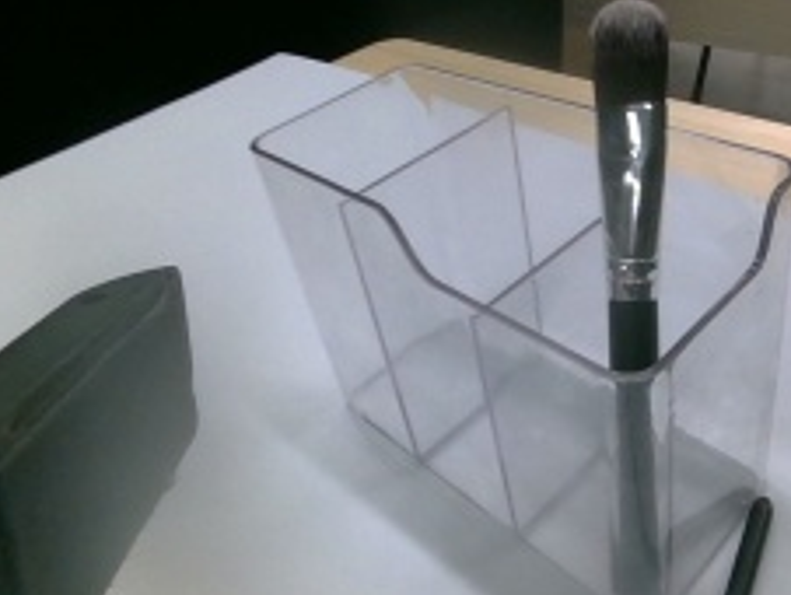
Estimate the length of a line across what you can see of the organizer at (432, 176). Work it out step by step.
Physical span ≈ 11.2 cm
Opposite edges: (462, 496), (560, 102)
Span in pixels = √((560 - 462)² + (496 - 102)²) = 406 px
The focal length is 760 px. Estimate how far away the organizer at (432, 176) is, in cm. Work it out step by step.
Depth = focal length · physical span / span in pixels = 760 · 11.2 / 406 = 21.0 cm
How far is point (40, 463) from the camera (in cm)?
6.2
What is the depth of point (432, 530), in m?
0.213
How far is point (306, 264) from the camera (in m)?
0.218
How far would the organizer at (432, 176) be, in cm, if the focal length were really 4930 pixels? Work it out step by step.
Depth = focal length · physical span / span in pixels = 4930 · 11.2 / 406 = 136.0 cm
